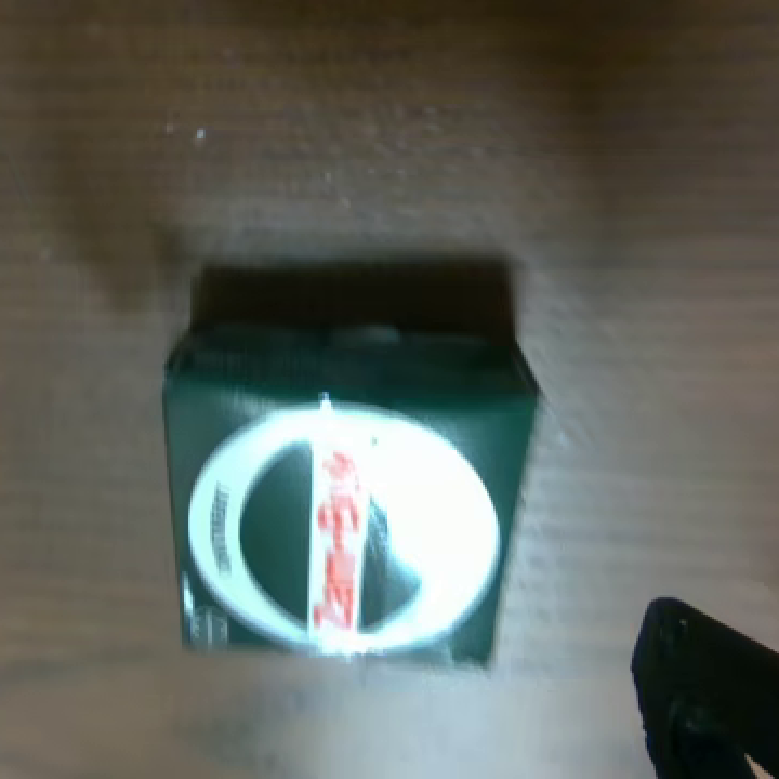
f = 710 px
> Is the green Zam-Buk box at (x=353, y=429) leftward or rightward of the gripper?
right
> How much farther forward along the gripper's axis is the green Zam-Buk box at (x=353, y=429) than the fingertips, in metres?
0.030m
